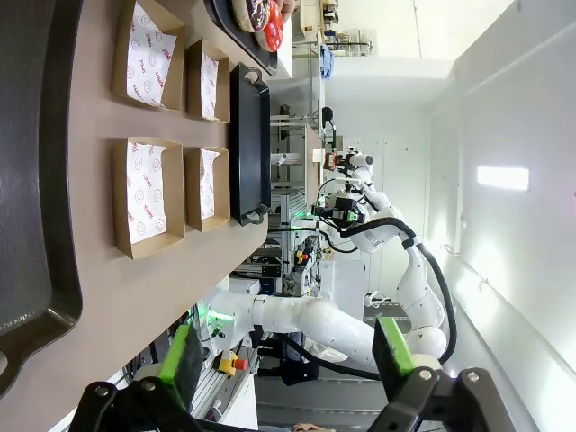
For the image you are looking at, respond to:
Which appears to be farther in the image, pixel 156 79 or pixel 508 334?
pixel 508 334

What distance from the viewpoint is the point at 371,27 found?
391.9 centimetres

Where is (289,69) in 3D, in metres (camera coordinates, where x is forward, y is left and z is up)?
(1.445, -0.008, 0.720)

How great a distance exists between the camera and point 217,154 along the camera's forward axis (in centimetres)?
63.4

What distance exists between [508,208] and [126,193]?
10.254ft

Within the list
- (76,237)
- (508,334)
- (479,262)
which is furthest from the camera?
(479,262)

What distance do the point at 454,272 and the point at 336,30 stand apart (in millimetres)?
3707

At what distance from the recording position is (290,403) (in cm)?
351.4

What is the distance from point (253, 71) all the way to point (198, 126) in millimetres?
337

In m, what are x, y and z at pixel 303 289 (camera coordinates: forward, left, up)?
(2.650, -0.133, -0.569)

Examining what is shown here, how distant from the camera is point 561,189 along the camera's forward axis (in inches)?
68.23

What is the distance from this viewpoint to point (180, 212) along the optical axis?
1.541 ft

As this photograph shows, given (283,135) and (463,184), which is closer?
(463,184)

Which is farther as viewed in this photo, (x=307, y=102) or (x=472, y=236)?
(x=307, y=102)

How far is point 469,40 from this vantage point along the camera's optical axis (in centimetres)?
325.2

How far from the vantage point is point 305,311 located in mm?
883

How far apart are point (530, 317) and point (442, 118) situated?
298.3 cm

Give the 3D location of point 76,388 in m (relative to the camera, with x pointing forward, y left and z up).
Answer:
(0.265, 0.227, -0.181)

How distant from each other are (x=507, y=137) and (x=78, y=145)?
3219 mm

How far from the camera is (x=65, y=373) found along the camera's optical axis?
25.3 centimetres

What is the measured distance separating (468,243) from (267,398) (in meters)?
3.045

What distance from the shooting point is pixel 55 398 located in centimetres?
23.1

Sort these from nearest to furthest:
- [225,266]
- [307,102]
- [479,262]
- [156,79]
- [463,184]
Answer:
[156,79] → [225,266] → [479,262] → [463,184] → [307,102]
